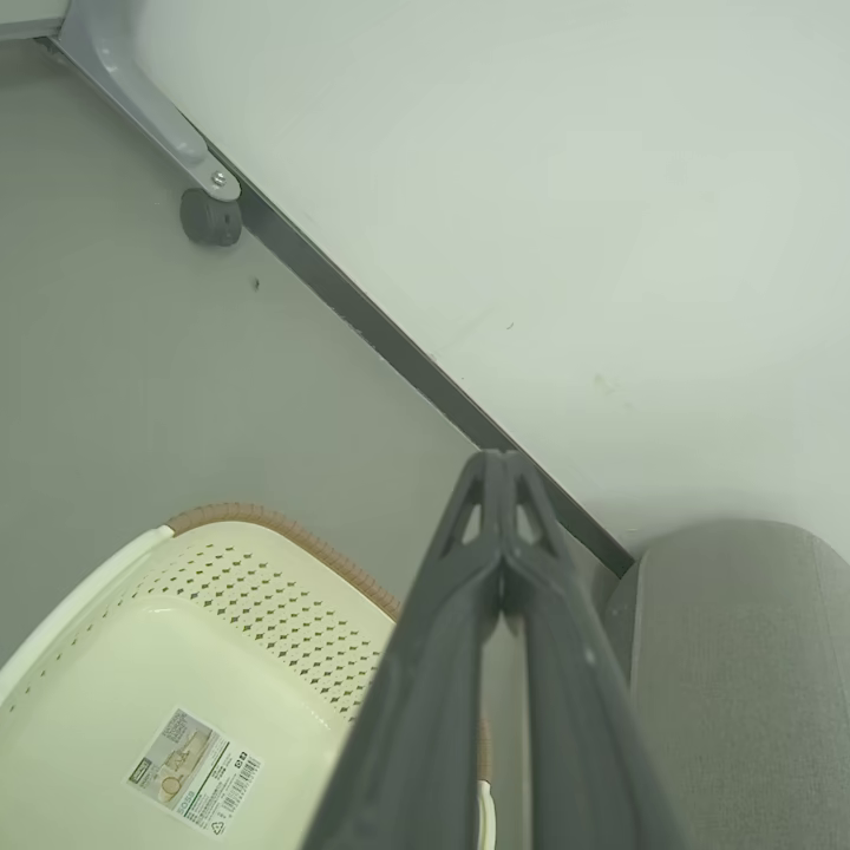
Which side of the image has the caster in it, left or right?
left
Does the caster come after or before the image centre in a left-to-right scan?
before
